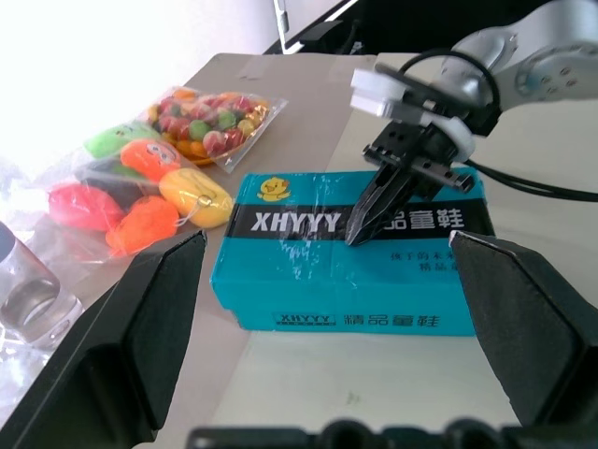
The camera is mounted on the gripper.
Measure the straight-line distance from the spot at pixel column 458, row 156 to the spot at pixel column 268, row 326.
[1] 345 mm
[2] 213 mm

2

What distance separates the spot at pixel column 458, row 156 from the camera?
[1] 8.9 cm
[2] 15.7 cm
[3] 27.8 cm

3

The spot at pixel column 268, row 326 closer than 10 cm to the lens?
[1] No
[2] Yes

1

